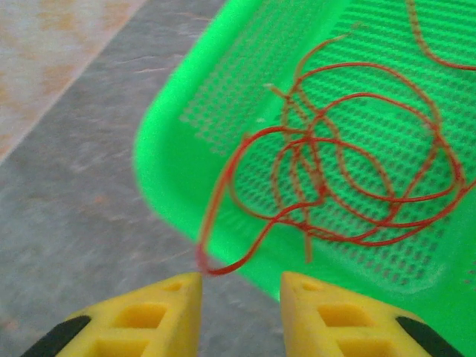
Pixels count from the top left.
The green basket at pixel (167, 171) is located 13 centimetres from the end effector's fingertips.
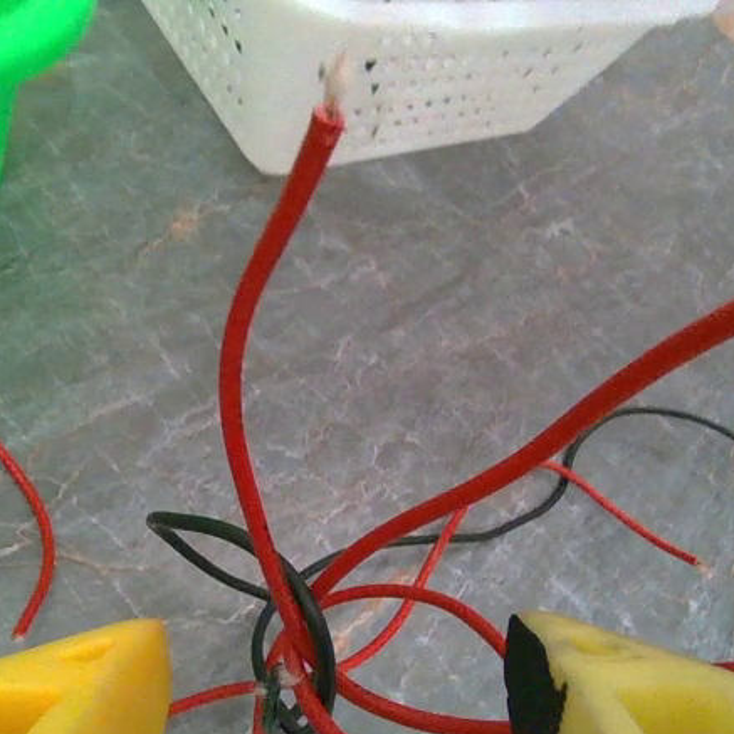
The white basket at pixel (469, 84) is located 27 centimetres from the end effector's fingertips.
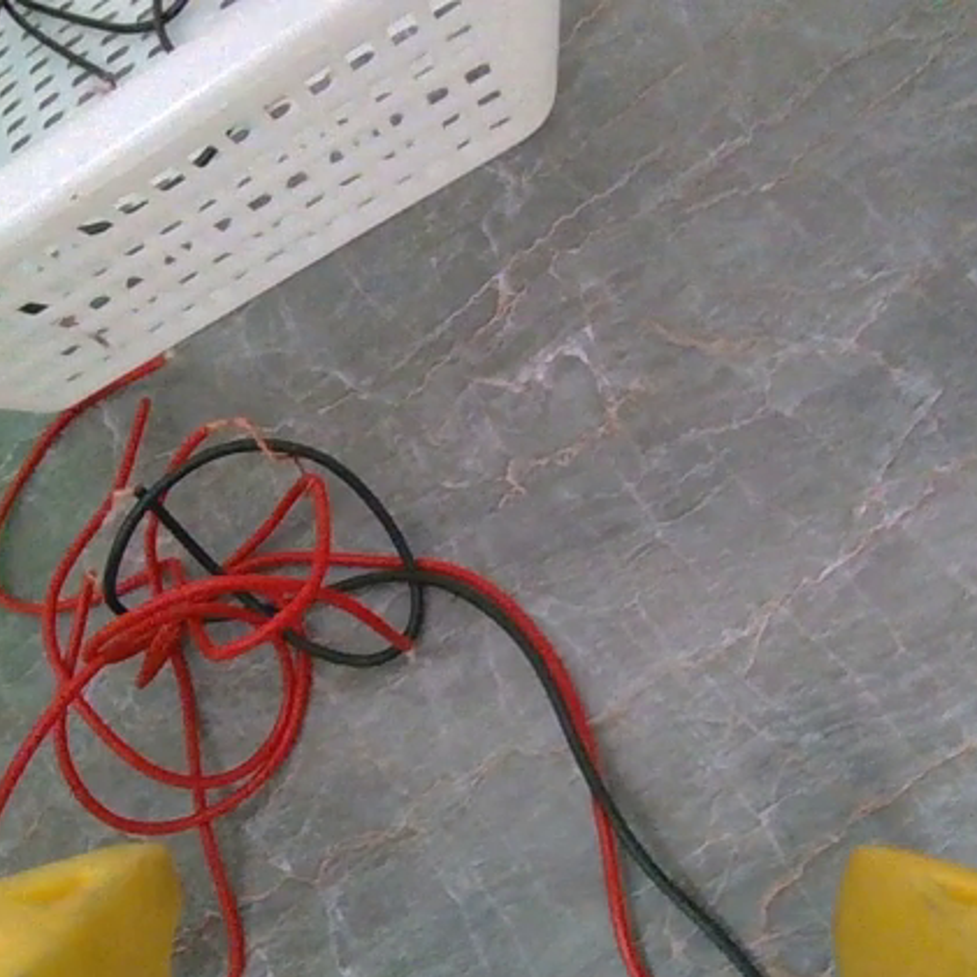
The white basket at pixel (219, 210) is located 18 centimetres from the end effector's fingertips.
